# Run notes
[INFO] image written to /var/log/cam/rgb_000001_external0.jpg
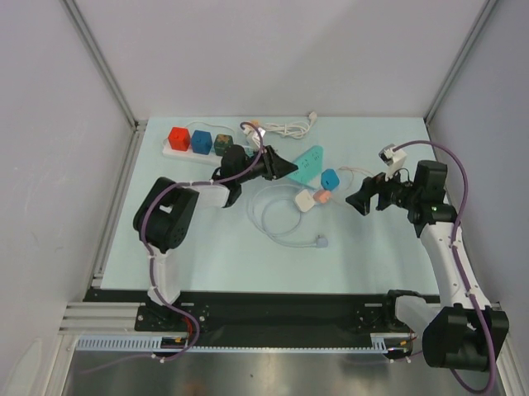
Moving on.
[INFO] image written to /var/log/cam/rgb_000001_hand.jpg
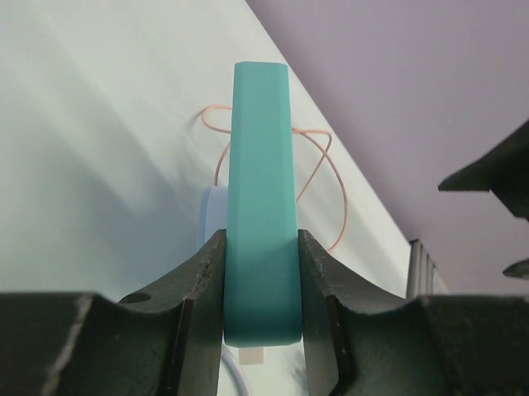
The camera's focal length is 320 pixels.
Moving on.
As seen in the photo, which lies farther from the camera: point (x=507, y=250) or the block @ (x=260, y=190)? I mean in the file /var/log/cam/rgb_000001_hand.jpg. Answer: Point (x=507, y=250).
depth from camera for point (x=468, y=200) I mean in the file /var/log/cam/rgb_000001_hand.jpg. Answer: Roughly 665 mm.
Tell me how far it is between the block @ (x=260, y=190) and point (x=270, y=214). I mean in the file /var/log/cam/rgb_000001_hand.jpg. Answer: Roughly 13 mm.
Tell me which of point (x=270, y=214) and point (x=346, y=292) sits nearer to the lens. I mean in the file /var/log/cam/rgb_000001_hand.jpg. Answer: Point (x=346, y=292).
